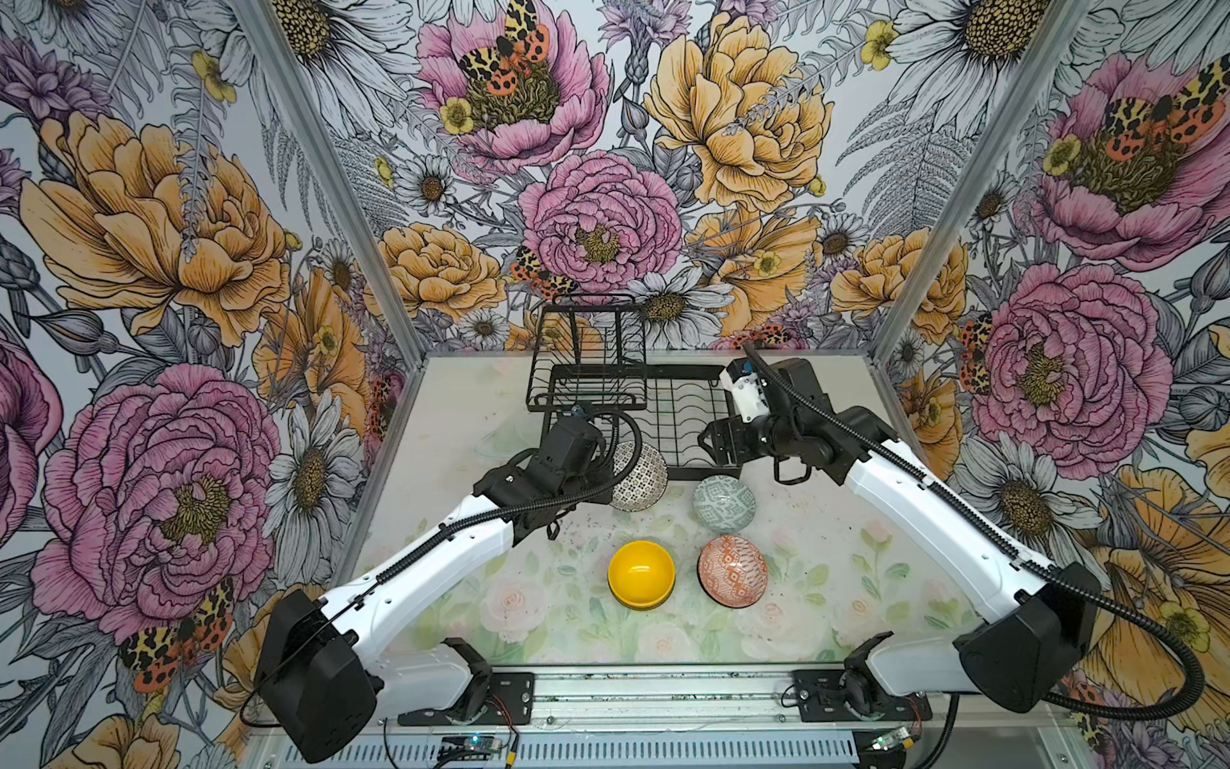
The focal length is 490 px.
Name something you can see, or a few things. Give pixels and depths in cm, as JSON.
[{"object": "yellow bowl", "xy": [642, 573], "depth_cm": 84.2}, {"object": "green patterned bowl", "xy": [724, 504], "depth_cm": 95.8}, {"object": "red orange patterned bowl", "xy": [732, 571], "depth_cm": 86.4}]
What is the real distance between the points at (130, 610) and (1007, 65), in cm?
144.5
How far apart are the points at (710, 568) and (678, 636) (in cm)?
12.4
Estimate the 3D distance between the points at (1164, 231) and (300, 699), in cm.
108.2
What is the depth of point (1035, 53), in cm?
76.2
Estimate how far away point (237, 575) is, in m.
0.70
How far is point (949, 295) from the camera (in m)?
1.02
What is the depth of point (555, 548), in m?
0.91
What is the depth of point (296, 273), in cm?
83.3
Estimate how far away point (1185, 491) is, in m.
0.59
